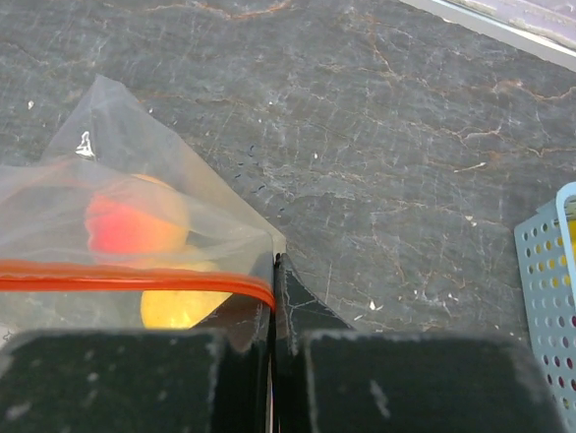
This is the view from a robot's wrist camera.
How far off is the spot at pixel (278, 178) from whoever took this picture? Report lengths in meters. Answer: 0.39 m
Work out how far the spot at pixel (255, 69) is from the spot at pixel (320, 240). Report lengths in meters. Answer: 0.21 m
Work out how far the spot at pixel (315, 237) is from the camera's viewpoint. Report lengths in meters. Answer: 0.37 m
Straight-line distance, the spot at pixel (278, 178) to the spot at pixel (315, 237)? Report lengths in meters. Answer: 0.07 m
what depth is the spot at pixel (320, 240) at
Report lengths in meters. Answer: 0.37 m
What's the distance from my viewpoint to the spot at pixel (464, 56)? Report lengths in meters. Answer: 0.43 m
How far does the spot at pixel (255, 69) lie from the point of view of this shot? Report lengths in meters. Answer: 0.43 m
